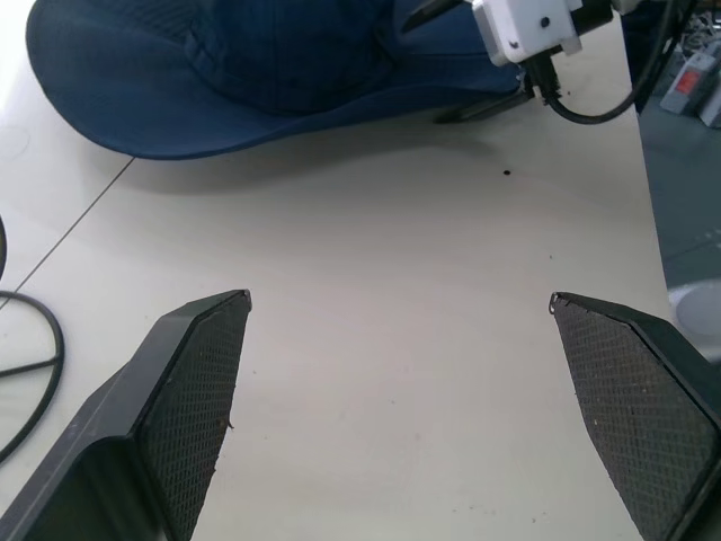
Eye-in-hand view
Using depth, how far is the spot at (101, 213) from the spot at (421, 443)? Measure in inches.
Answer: 10.2 inches
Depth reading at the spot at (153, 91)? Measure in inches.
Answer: 12.8 inches
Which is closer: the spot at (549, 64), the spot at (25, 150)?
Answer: the spot at (549, 64)
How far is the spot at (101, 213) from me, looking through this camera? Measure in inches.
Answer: 12.0 inches
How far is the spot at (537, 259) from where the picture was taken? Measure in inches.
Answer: 11.1 inches
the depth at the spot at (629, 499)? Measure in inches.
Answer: 2.9 inches
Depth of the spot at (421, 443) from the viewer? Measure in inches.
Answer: 8.4 inches
